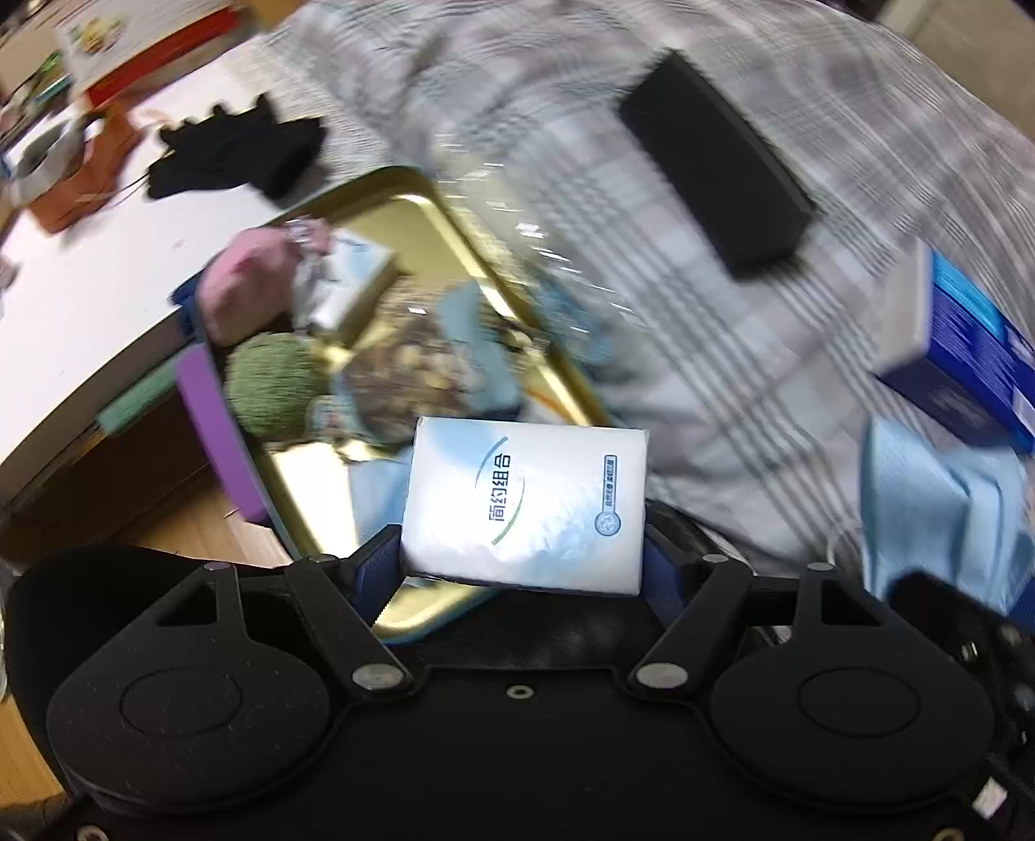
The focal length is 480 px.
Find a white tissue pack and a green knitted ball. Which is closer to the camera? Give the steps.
White tissue pack: pixel (527, 512), depth ≈ 13.0 cm
Green knitted ball: pixel (274, 389), depth ≈ 25.2 cm
Depths: 13.0 < 25.2
Answer: white tissue pack
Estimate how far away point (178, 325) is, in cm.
33.5
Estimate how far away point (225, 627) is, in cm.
6.5
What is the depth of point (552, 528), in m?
0.128
